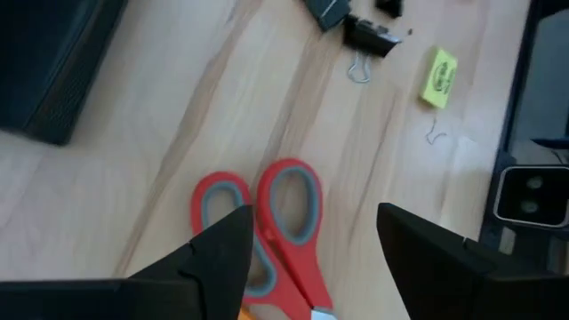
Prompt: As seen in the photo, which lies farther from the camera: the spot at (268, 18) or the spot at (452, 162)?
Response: the spot at (452, 162)

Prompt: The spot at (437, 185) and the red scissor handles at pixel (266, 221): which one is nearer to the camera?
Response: the red scissor handles at pixel (266, 221)

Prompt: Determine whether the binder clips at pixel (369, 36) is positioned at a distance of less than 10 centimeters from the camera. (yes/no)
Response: no

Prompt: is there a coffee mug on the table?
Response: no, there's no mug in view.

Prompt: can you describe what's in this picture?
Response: a pair of black gripper fingers is over a light wooden surface with red-handled scissors on it. some black binder clips, a small yellow item and a bit of bent wire are scattered toward the top right. part of a dark object shows at the upper left, and there's some dark equipment along the right edge.

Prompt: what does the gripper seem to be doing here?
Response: reaching for the scissors

